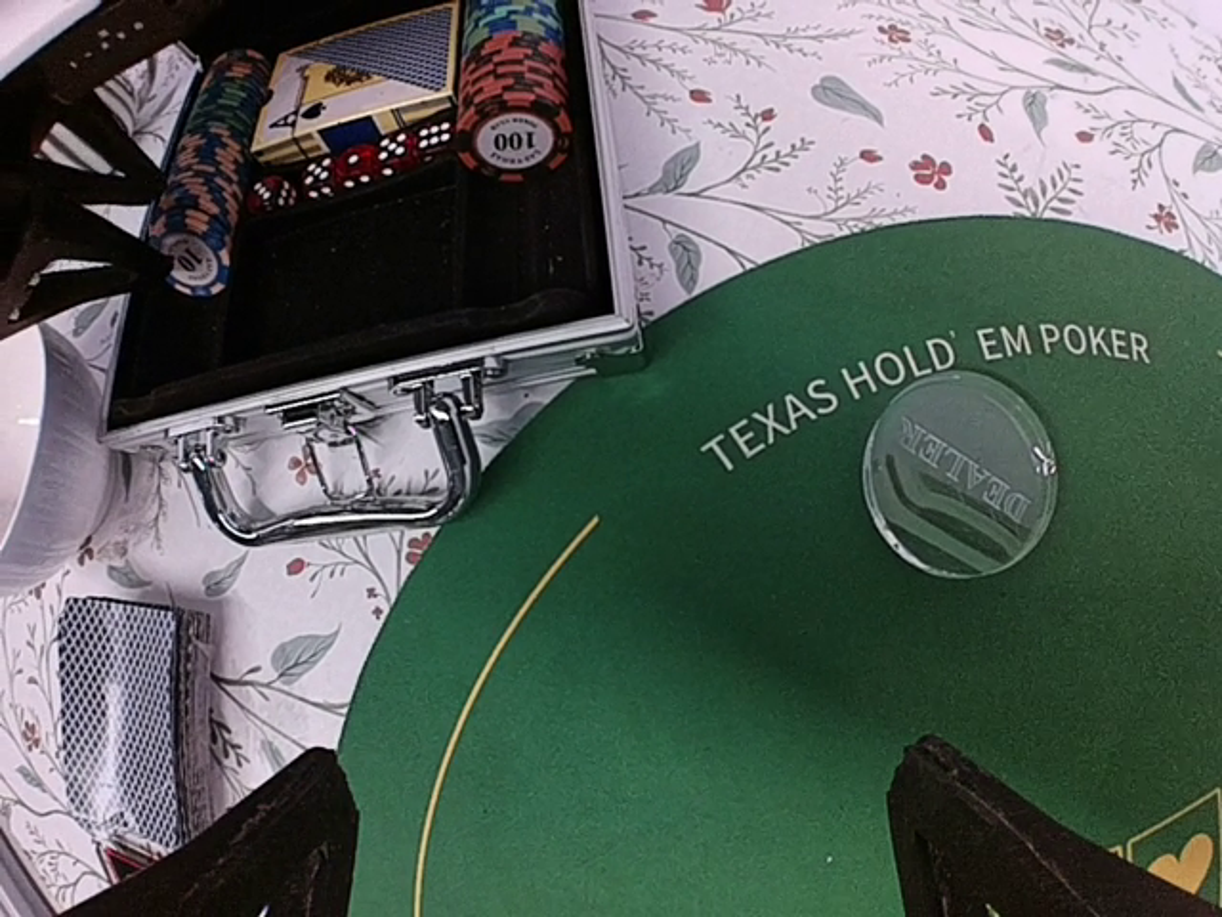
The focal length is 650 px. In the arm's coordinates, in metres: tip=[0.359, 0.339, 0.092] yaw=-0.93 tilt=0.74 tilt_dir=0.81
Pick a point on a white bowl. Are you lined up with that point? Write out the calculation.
White bowl: at (58, 472)
Where the gripper would land if lowered vertically: (664, 723)
Error right in the picture ≈ -0.202 m
Error up in the picture ≈ 0.069 m
Picture right, in the arm's axes = (cos(yaw), sin(yaw)) = (cos(-0.93), sin(-0.93)) = (0.598, -0.802)
Picture up, in the arm's axes = (-sin(yaw), cos(yaw)) = (0.802, 0.598)
Move = error right × picture right + error up × picture up = -0.202 × (0.598, -0.802) + 0.069 × (0.802, 0.598) = (-0.065, 0.203) m
Target = tip + move = (0.359, 0.339) + (-0.065, 0.203) = (0.294, 0.542) m
Distance to move = √((-0.065)² + 0.203²) = 0.213 m
Lined up (within 0.02 m)? 0.213 ≥ 0.02, so no
